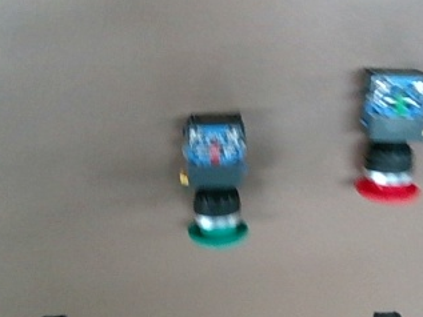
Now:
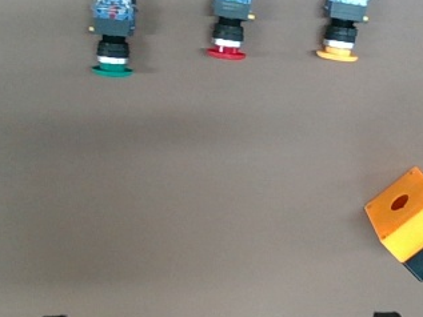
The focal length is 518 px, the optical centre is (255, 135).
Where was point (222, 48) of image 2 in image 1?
[381, 186]
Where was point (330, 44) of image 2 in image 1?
out of view
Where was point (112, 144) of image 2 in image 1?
[221, 316]
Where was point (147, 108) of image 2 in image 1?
[268, 266]
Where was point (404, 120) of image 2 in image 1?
out of view
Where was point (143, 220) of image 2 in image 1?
out of view
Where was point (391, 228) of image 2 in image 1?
out of view
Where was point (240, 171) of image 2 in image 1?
out of view
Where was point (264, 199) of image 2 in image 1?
out of view
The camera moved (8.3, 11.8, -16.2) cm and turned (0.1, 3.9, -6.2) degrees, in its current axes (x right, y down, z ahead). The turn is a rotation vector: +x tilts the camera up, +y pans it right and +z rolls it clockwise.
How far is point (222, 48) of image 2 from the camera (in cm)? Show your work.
In image 1: (381, 186)
Lens distortion: small
Without the rotation = (381, 186) rotated by (-0.1, -3.9, 6.2) degrees = (338, 197)
Parallax in y = 197 − 48 = 149 px
Pixels from centre = 197 − 135 = 62 px
Depth = (focal length × move down − pixels from centre × move ahead) / parallax = (518 × 11.8 − 62 × (-16.2)) / 149 = (6112.4 − (-1004.4)) / 149 = 7116.8 / 149 = 47.8 cm
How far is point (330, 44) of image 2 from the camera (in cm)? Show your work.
In image 1: out of view, so can't triangulate
Estimated depth ≈ 48.0 cm
